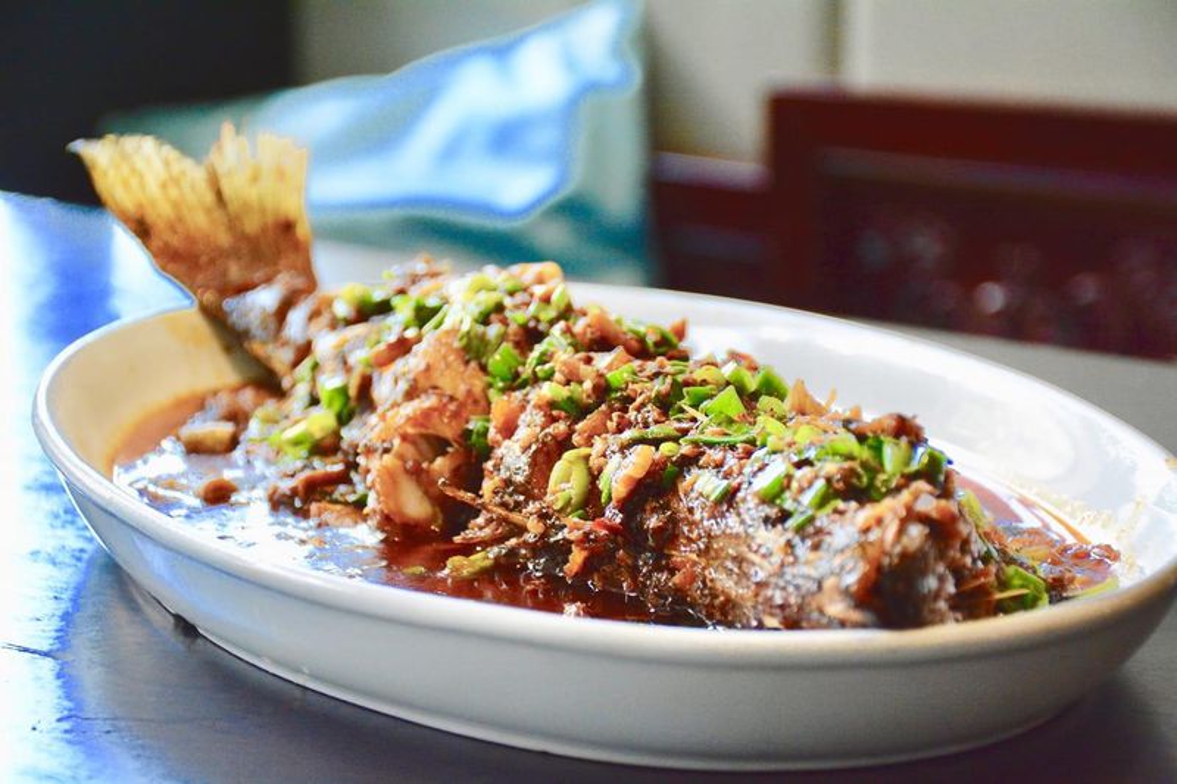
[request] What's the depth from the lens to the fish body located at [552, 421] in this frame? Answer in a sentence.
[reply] The range from the camera to the fish body located at [552, 421] is 58.7 centimetres.
